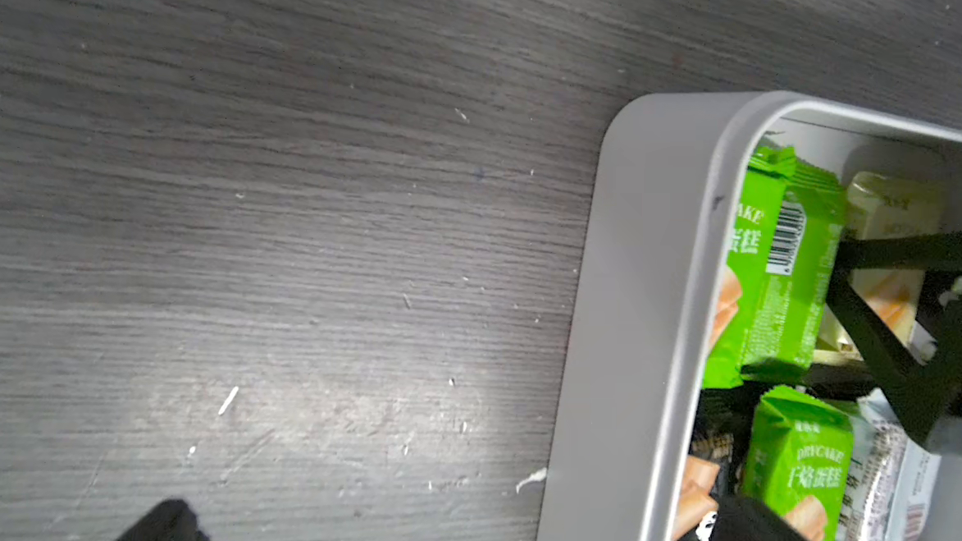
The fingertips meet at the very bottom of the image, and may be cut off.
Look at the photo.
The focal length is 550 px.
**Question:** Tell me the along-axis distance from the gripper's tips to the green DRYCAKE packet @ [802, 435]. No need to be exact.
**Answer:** 0.08 metres

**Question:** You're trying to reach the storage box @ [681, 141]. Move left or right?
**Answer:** Right

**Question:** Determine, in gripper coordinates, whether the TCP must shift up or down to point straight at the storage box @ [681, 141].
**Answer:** Up

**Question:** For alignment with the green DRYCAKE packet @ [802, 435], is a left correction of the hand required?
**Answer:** No

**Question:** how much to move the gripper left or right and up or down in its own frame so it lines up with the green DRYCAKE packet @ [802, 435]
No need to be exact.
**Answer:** Right: 0.13 metres, down: 0.06 metres

